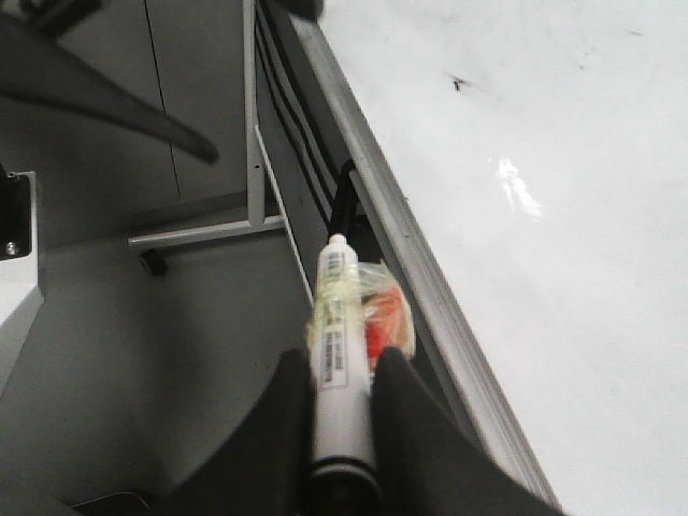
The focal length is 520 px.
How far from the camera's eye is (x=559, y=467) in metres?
0.225

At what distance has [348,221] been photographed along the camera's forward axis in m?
0.548

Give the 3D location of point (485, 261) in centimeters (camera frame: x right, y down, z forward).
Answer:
(7.2, 0.8, 27.5)

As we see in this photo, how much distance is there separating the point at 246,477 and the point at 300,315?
1.202 meters

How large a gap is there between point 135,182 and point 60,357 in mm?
407

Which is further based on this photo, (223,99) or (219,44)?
(223,99)

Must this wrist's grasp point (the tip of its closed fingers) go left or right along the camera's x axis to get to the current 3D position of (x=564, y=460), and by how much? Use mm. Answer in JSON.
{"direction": "right", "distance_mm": 91}

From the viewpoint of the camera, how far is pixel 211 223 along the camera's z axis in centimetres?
131.7

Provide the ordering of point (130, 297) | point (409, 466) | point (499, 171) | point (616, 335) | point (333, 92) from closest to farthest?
point (409, 466), point (616, 335), point (499, 171), point (333, 92), point (130, 297)

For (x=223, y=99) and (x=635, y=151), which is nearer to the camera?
(x=635, y=151)

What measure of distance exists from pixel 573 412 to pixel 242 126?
3.212 feet

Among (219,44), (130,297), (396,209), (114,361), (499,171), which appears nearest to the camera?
(499,171)

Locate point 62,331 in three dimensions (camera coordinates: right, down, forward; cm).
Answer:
(-62.8, 18.7, 116.9)

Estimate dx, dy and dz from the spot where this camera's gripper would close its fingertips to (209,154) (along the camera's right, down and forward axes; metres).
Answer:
(-0.053, -0.067, 0.081)

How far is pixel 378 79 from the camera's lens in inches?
14.39

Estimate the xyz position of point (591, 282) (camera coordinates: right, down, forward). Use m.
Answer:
(0.110, 0.016, 0.240)

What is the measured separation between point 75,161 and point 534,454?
3.607 ft

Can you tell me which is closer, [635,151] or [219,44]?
[635,151]

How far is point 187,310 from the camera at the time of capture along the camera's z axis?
124.0cm

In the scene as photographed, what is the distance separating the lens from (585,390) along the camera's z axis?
8.98 inches

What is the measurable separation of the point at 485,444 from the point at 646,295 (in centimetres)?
9.7

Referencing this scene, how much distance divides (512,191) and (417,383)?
20.3 centimetres

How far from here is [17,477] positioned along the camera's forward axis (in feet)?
3.182

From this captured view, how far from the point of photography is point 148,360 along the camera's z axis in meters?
1.155

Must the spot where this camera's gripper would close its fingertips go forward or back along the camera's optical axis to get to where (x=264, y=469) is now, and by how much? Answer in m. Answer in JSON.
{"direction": "back", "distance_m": 0.047}

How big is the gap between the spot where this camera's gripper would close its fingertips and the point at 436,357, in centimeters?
16.9

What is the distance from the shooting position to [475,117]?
0.305 m
